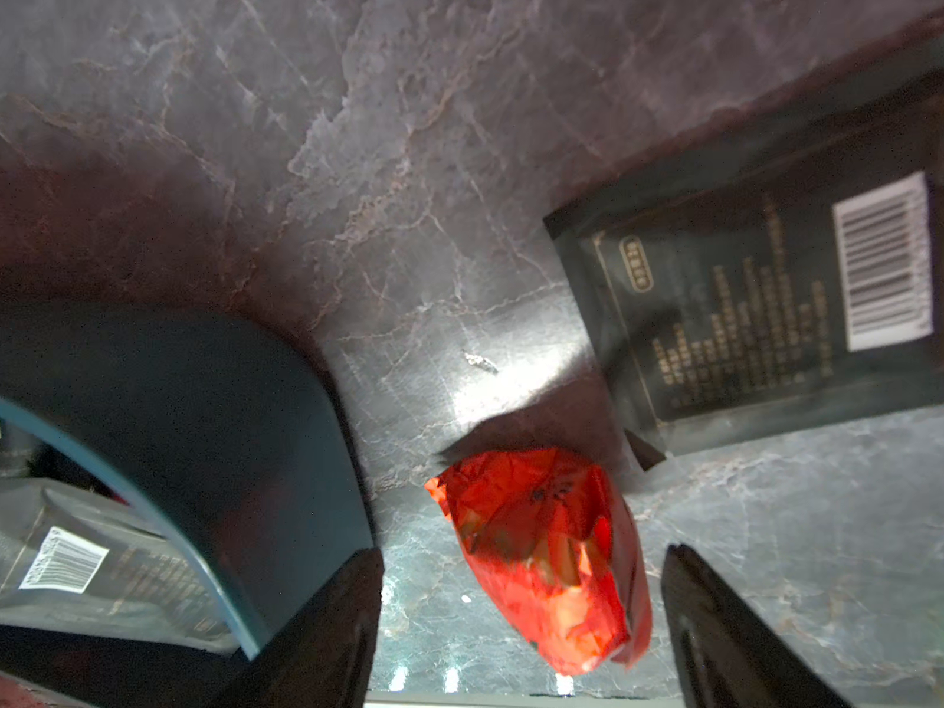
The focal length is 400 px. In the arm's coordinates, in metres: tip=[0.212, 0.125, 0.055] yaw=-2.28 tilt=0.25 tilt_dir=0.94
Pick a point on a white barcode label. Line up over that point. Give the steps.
White barcode label: at (884, 217)
Where the gripper would land: (524, 556)
Error right in the picture ≈ 0.069 m
Error up in the picture ≈ 0.073 m
Picture right, in the arm's axes = (cos(yaw), sin(yaw)) = (cos(-2.28), sin(-2.28)) = (-0.651, -0.759)
Picture up, in the arm's axes = (-sin(yaw), cos(yaw)) = (0.759, -0.651)
Move = error right × picture right + error up × picture up = 0.069 × (-0.651, -0.759) + 0.073 × (0.759, -0.651) = (0.010, -0.100) m
Goal = tip + move = (0.212, 0.125) + (0.010, -0.100) = (0.222, 0.025) m
Length of the move = √(0.010² + (-0.100)²) = 0.100 m
Lined up before the move (within 0.02 m)? 0.100 ≥ 0.02, so no
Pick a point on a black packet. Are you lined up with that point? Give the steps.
Black packet: at (758, 330)
Where the gripper would land: (524, 556)
Error right in the picture ≈ 0.051 m
Error up in the picture ≈ 0.046 m
Picture right, in the arm's axes = (cos(yaw), sin(yaw)) = (cos(-2.28), sin(-2.28)) = (-0.651, -0.759)
Picture up, in the arm's axes = (-sin(yaw), cos(yaw)) = (0.759, -0.651)
Move = error right × picture right + error up × picture up = 0.051 × (-0.651, -0.759) + 0.046 × (0.759, -0.651) = (0.002, -0.069) m
Goal = tip + move = (0.212, 0.125) + (0.002, -0.069) = (0.214, 0.056) m
Length of the move = √(0.002² + (-0.069)²) = 0.069 m
Lined up (within 0.02 m)? 0.069 ≥ 0.02, so no
